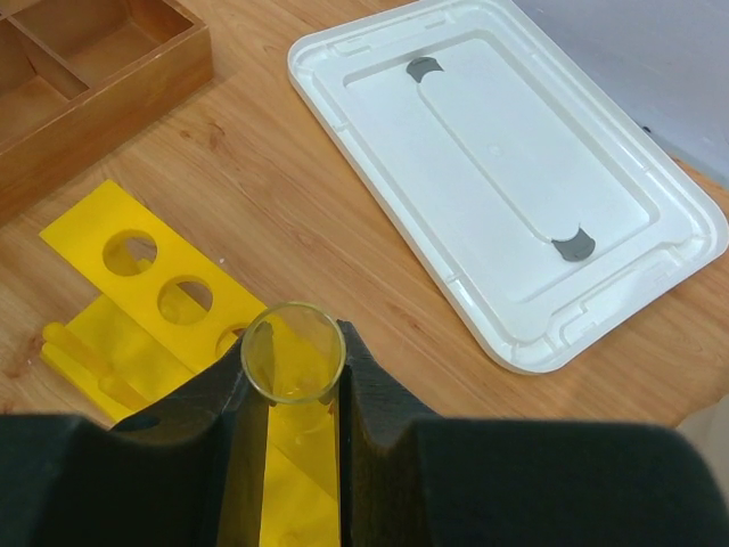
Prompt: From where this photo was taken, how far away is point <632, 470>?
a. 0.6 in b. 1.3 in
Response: b

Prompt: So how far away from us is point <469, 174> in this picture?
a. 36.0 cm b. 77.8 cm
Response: a

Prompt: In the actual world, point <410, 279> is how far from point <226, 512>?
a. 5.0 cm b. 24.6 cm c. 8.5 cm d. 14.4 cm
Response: b

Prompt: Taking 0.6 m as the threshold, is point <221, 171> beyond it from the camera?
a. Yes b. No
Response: b

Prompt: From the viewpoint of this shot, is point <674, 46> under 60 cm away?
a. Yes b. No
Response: a

